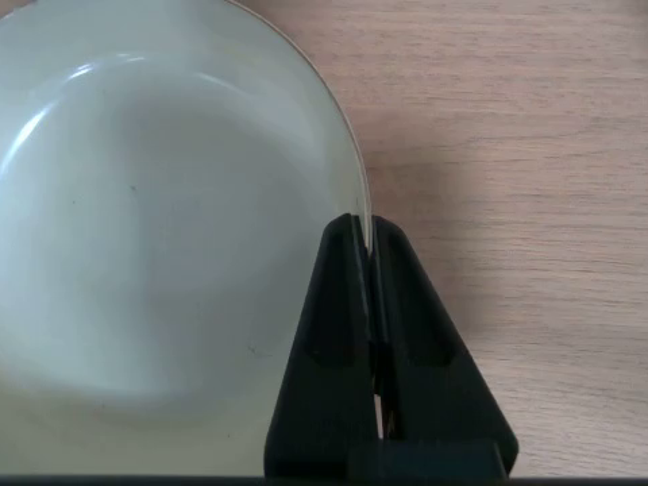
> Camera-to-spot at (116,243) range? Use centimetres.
16.9
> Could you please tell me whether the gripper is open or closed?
The gripper is closed, or very nearly so, with its fingertips together at the dish's rim.
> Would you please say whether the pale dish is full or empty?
Empty, apart from a few tiny specks
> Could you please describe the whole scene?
A pale, glossy round dish sits on a light brown wood-grain surface, partly cut off by the left side of the view. Two black gripper fingers reach up from the bottom and meet at the dish's right rim. Light reflects off the upper left of the dish, and a soft shadow falls on the surface to its right.
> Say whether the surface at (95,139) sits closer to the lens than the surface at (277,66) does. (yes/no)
no
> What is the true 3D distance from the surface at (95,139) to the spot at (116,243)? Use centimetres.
4.0
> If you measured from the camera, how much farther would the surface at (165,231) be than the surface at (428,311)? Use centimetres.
7.7
